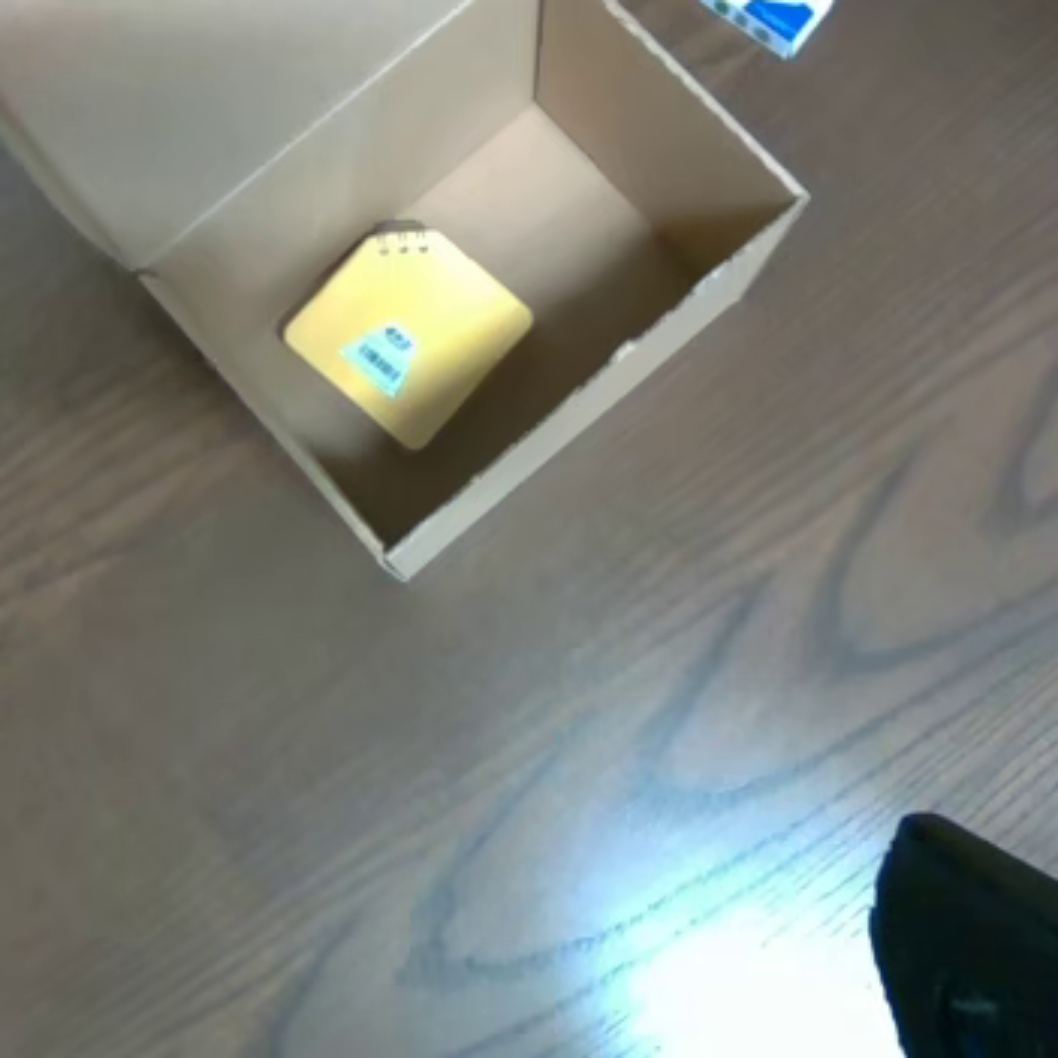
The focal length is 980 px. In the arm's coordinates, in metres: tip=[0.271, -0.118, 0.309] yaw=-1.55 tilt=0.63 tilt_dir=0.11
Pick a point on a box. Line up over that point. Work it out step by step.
Box: at (239, 113)
Going straight down, the gripper lands at: (462, 728)
Error right in the image ≈ -0.079 m
Error up in the image ≈ 0.219 m
Image right, in the arm's axes = (cos(yaw), sin(yaw)) = (cos(-1.55), sin(-1.55)) = (0.021, -1.000)
Image up, in the arm's axes = (-sin(yaw), cos(yaw)) = (1.000, 0.021)
Move = error right · image right + error up · image up = -0.079 · (0.021, -1.000) + 0.219 · (1.000, 0.021) = (0.217, 0.084) m
New position = tip + move = (0.271, -0.118) + (0.217, 0.084) = (0.488, -0.034) m
Length of the move = √(0.217² + 0.084²) = 0.233 m
Lined up to begin with (within 0.02 m)? 0.233 ≥ 0.02, so no
